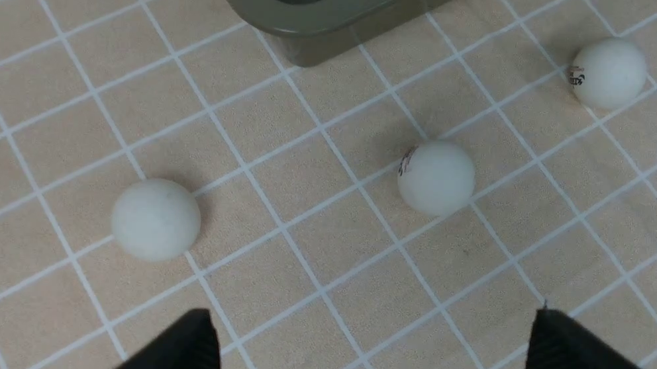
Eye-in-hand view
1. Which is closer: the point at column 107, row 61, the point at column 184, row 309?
The point at column 184, row 309 is nearer.
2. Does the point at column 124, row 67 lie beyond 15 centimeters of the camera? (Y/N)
Y
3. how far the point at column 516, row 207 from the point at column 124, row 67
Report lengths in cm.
roughly 22.9 centimeters
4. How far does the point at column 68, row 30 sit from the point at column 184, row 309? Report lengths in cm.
It comes to 17.2 centimeters.
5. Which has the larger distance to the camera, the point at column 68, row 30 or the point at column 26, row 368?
Probably the point at column 68, row 30.
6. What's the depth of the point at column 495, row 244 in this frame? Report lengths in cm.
Maybe 31.6 centimeters.
